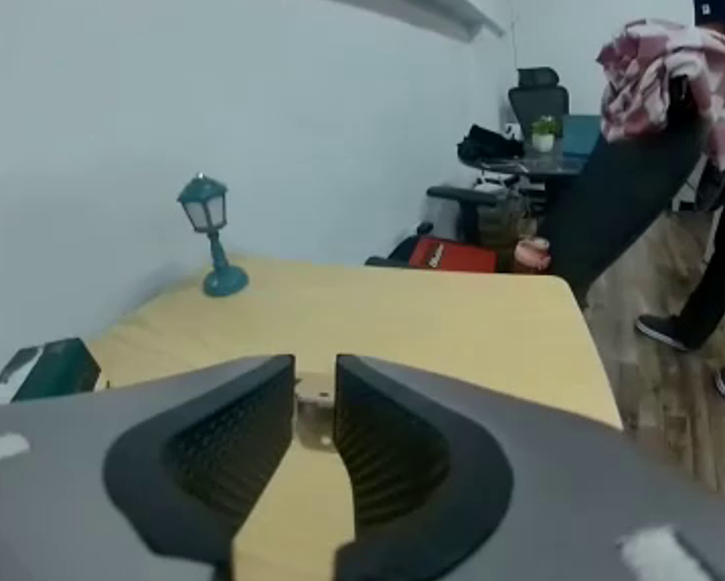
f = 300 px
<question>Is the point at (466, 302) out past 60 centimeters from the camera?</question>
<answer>No</answer>
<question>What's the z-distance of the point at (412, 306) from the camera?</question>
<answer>About 39.5 centimeters</answer>
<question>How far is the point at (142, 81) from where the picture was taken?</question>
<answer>About 34.6 centimeters</answer>
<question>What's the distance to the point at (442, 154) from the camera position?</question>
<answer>About 138.9 centimeters</answer>
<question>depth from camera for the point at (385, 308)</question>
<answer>About 39.8 centimeters</answer>
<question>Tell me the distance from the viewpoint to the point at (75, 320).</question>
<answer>About 38.9 centimeters</answer>
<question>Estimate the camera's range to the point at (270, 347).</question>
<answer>About 34.9 centimeters</answer>
